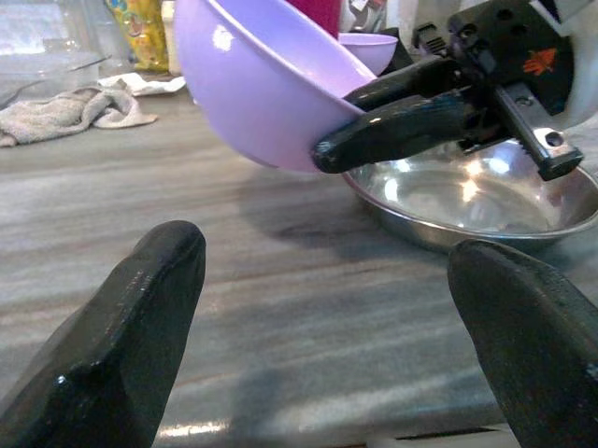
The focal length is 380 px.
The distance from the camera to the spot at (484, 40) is 5.6 in.
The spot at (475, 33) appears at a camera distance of 5.8 in.
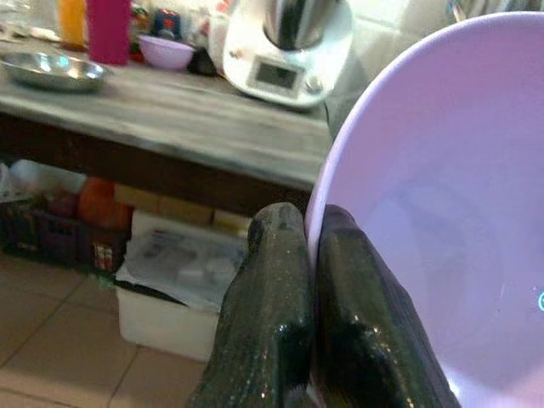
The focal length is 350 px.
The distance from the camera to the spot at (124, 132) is 17.1 in.
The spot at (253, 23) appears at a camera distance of 32.7 in.
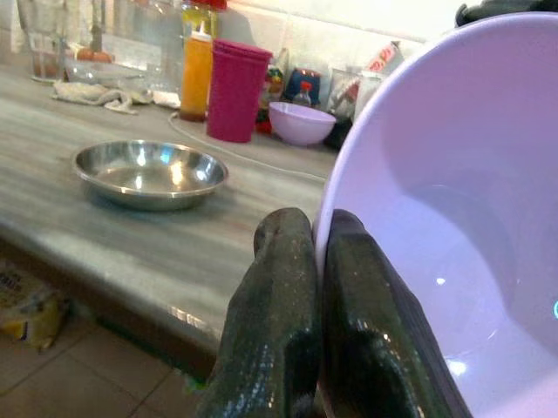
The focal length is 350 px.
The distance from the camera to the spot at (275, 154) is 24.1 in.
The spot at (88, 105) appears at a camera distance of 25.8 in.
